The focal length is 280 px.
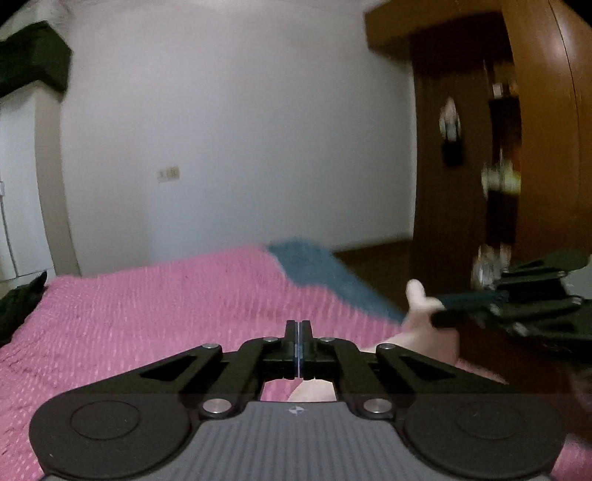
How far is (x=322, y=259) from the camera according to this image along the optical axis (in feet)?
3.642

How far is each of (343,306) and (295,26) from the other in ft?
7.402

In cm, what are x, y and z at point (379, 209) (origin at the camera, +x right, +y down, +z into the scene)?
(82.1, -50.3, 262.8)

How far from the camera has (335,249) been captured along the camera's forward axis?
258.1 cm

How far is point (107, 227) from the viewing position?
5.556ft

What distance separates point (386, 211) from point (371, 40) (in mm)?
1762

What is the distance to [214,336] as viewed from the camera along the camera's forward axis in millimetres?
493

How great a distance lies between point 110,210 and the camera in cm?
166.7

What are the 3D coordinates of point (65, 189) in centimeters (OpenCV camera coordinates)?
(-170.5, -52.5, 143.8)

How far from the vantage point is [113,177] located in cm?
159.6

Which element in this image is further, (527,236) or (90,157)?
(90,157)

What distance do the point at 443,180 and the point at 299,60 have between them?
1.686 metres

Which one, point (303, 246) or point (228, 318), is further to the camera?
point (303, 246)

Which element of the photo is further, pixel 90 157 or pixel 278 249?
pixel 90 157

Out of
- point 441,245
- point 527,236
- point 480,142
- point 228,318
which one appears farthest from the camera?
point 441,245

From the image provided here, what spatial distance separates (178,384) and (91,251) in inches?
88.16

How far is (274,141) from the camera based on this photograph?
2.001 m

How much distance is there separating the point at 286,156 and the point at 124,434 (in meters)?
2.214

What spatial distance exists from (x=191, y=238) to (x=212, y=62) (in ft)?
4.503

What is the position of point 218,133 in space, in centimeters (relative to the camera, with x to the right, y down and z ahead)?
(-57.5, -93.3, 181.2)

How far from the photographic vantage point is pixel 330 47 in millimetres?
1840

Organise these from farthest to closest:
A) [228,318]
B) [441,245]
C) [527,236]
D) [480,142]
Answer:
[441,245] > [480,142] > [527,236] > [228,318]

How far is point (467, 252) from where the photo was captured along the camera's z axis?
2131mm
